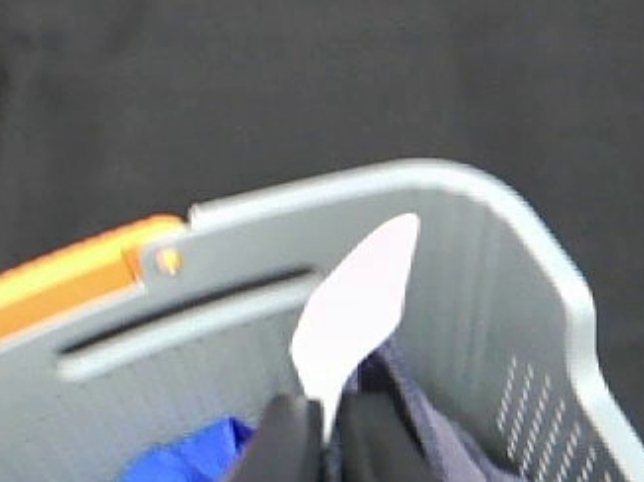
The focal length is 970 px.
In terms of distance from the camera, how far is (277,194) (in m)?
0.364

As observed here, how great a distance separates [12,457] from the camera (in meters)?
0.418

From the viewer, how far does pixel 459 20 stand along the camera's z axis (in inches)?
26.27

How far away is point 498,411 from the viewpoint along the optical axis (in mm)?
442

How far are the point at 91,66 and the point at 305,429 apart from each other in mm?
601

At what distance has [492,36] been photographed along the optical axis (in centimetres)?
65.7

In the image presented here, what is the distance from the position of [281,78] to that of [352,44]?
0.183 ft

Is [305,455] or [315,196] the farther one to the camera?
[315,196]

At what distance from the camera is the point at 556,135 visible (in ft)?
1.996

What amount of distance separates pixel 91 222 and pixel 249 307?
0.725 feet

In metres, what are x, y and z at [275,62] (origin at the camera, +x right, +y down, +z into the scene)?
(-0.032, -0.121, 0.657)

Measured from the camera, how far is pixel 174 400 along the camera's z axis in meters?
0.442

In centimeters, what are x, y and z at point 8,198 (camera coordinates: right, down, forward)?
(-19.6, -2.7, 61.2)

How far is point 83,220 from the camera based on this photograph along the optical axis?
597 mm

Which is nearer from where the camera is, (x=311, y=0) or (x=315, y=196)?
(x=315, y=196)

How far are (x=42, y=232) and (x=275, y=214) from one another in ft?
0.917

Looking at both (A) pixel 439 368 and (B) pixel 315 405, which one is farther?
(A) pixel 439 368

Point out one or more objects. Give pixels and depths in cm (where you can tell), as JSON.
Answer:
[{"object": "small white tag", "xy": [356, 307]}, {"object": "greyish-lavender towel", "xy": [461, 461]}, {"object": "blue cloth", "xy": [170, 481], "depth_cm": 45.6}, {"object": "grey perforated basket", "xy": [522, 275], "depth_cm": 35.6}]
